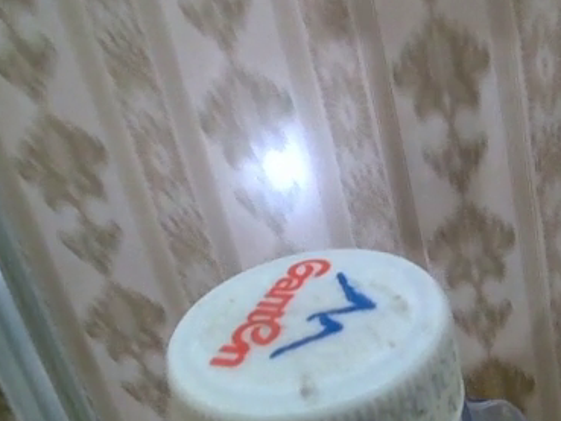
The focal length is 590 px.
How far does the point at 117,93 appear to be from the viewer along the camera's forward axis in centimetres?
44.1

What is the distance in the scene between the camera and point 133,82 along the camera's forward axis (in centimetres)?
43.8

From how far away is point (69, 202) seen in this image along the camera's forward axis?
1.531ft

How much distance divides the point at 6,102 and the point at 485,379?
1.402ft

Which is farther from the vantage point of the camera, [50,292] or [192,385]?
[50,292]

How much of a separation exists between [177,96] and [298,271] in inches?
14.65

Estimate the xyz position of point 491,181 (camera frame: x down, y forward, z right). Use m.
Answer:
(-0.022, 0.431, 0.157)

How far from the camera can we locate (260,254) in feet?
1.52

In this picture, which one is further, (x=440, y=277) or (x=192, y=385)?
(x=440, y=277)

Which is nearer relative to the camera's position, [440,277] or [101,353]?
[440,277]

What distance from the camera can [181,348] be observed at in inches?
2.95

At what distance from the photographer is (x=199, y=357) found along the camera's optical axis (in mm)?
72

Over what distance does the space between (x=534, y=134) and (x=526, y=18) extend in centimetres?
7.9

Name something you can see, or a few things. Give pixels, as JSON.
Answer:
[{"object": "clear white-capped bottle", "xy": [315, 386]}]

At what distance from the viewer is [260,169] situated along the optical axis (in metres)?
0.45

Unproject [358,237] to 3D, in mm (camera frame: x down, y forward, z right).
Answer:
(21, 454, 60)

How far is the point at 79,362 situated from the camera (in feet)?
1.64

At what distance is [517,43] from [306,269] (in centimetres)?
37.9
